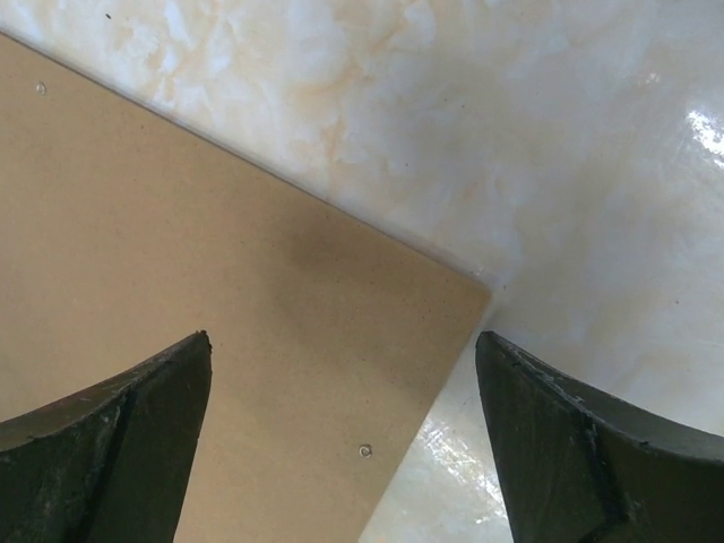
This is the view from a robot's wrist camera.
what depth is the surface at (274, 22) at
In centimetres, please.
around 16 centimetres
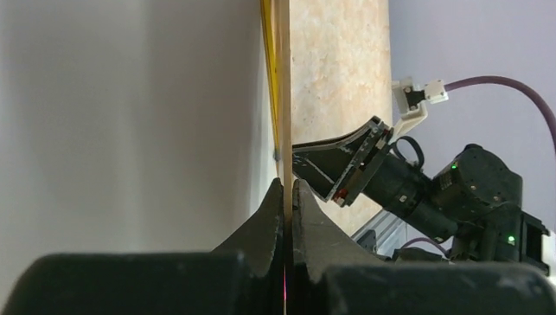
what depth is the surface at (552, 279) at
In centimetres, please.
around 37 centimetres
